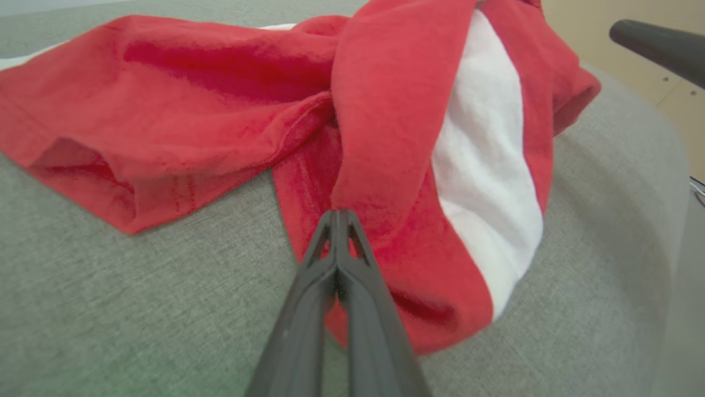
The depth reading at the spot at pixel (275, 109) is 15cm.
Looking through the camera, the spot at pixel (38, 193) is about 10cm away.
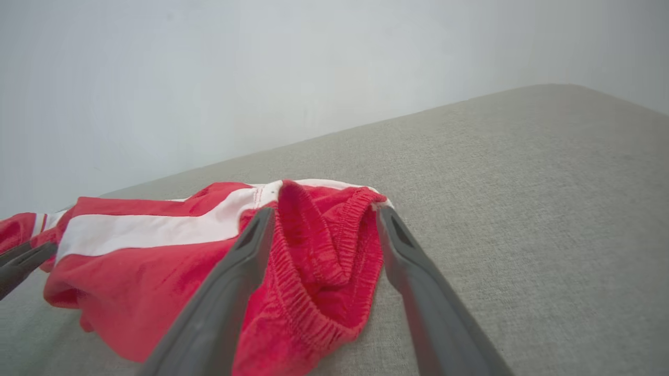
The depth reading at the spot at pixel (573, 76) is 48cm.
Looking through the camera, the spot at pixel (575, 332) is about 12cm away.
